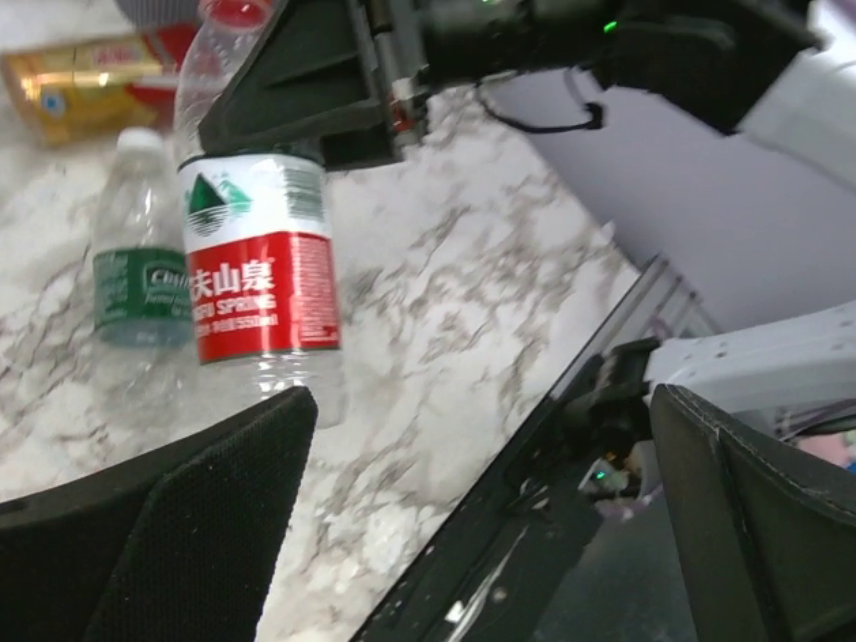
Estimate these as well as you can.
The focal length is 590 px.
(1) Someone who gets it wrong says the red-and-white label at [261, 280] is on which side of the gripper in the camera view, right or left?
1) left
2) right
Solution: 2) right
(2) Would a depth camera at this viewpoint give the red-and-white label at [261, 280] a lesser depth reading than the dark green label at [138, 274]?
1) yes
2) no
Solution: 1) yes
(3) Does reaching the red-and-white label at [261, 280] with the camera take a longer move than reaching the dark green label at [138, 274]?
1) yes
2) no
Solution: 2) no
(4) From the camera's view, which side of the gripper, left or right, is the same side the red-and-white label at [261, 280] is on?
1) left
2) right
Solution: 1) left
